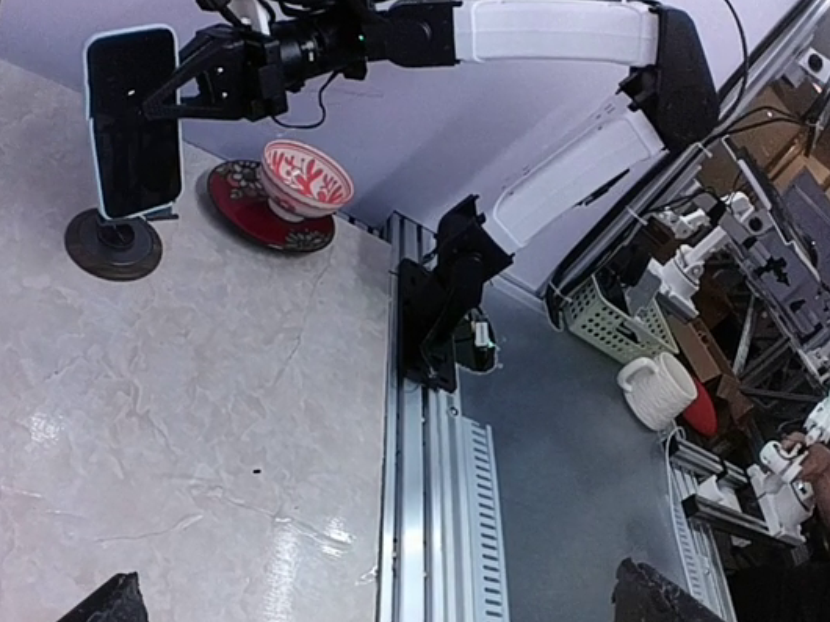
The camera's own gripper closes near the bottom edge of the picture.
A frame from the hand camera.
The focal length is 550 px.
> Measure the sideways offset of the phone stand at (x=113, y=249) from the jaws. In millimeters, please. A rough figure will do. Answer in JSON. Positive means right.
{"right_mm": -230}
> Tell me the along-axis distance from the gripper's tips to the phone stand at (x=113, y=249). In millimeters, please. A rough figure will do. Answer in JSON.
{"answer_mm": 375}
